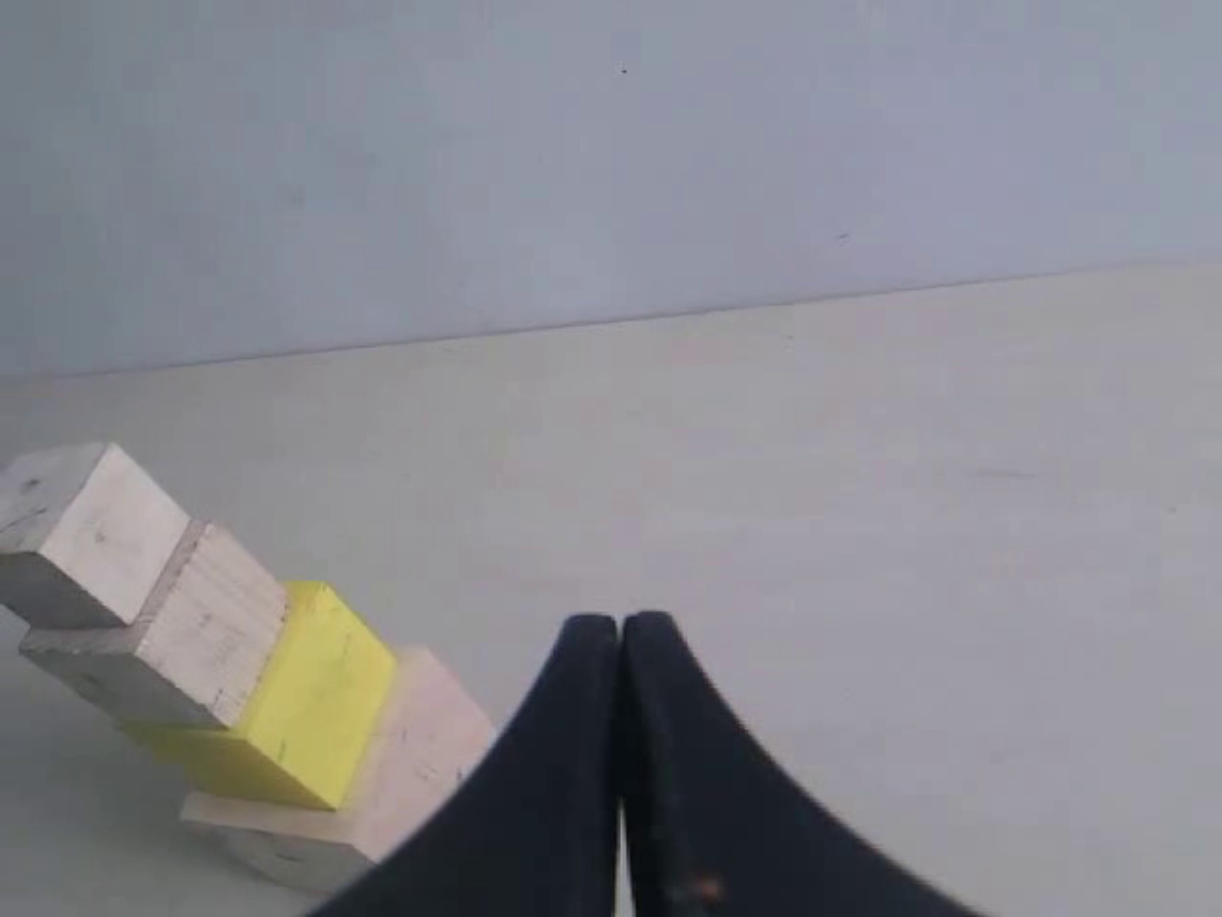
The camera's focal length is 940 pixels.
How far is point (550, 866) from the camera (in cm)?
6.6
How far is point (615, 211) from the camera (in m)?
0.562
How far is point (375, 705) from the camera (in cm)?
36.4
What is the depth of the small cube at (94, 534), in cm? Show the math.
Physical span ≈ 5.4 cm
Edges: (94, 444), (94, 627)
Span in pixels = 627 - 444 = 183 px
Depth = focal length * physical span / span in pixels = 940 * 5.4 / 183 = 27.7 cm
